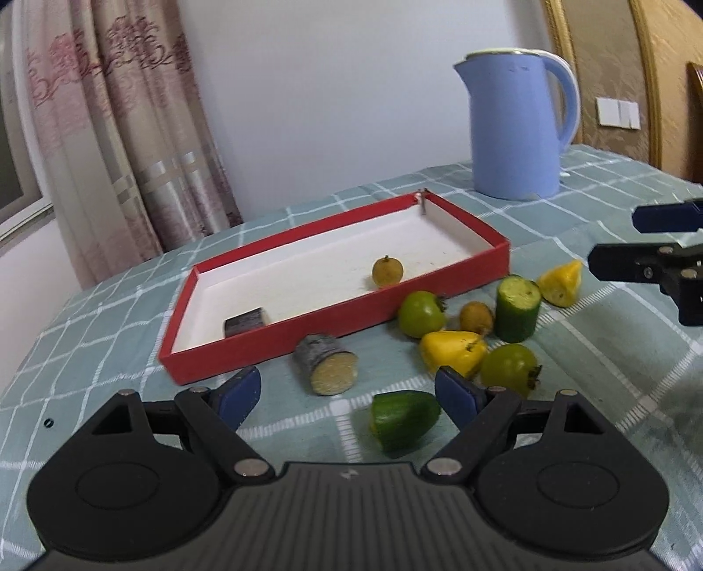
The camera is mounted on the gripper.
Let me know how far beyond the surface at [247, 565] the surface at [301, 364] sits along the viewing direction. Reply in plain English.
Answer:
Depth difference is 182 millimeters.
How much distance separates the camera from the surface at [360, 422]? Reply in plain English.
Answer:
The surface at [360, 422] sits about 193 millimeters away.
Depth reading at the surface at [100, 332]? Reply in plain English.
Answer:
The depth is 374 millimeters.
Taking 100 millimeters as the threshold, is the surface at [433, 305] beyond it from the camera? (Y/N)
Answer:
Y.
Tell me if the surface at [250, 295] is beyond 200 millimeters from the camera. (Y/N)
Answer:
Y.
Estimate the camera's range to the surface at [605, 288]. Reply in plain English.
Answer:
It's 231 millimeters away.
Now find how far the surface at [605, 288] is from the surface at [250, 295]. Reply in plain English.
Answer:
I get 363 millimeters.
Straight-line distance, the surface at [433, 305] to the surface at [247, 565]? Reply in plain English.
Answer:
Around 211 millimeters, point to point.
